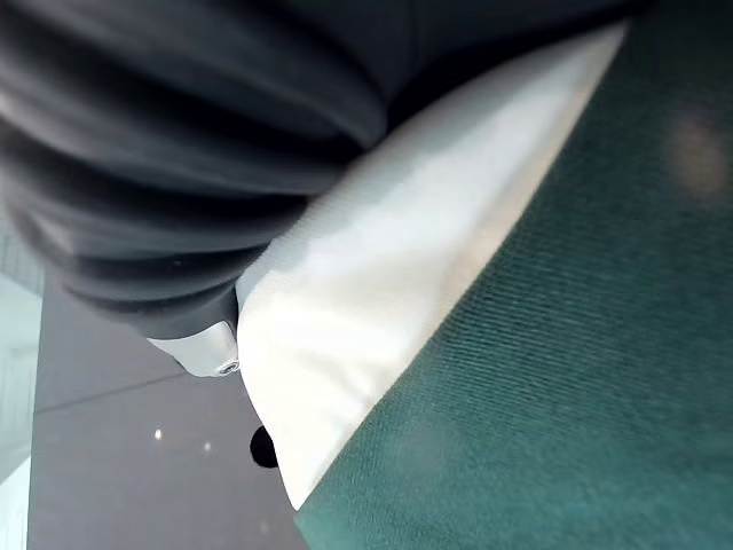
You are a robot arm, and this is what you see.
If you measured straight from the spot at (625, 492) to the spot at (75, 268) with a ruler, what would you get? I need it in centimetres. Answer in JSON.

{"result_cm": 10.6}

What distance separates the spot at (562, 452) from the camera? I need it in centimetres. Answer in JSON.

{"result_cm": 6.3}

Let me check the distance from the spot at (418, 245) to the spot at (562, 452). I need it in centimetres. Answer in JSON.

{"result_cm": 4.6}

